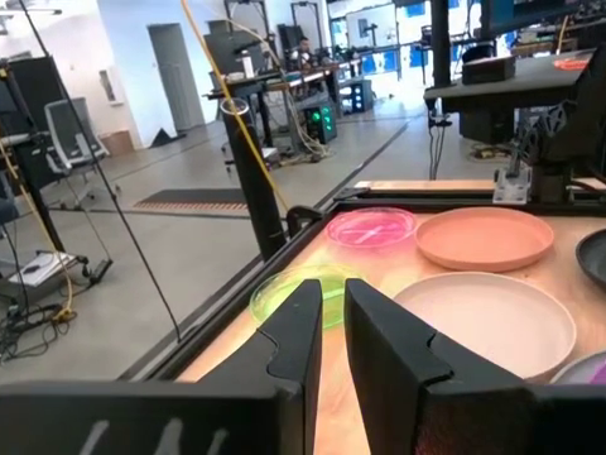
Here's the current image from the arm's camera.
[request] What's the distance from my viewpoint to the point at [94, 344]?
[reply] approx. 219 cm
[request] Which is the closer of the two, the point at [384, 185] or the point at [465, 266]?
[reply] the point at [465, 266]
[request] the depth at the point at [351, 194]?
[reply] approx. 88 cm
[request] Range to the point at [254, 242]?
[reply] approx. 302 cm
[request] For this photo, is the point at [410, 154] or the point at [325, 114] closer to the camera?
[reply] the point at [410, 154]
